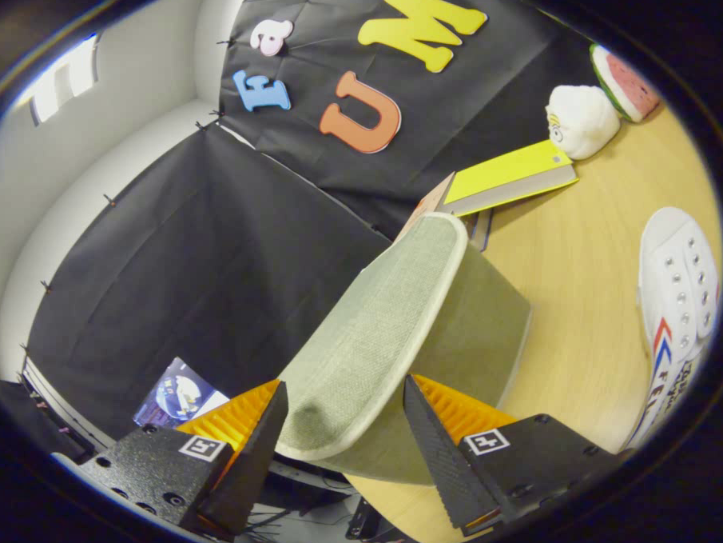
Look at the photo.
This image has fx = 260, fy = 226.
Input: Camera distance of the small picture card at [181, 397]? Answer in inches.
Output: 31.1 inches.
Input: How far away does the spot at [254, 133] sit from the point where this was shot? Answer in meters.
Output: 1.060 meters.
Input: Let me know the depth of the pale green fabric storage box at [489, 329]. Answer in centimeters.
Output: 20.4 centimeters.
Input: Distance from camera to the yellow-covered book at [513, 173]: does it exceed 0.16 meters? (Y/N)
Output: Y.
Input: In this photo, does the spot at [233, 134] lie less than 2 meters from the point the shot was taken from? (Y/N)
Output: Y.
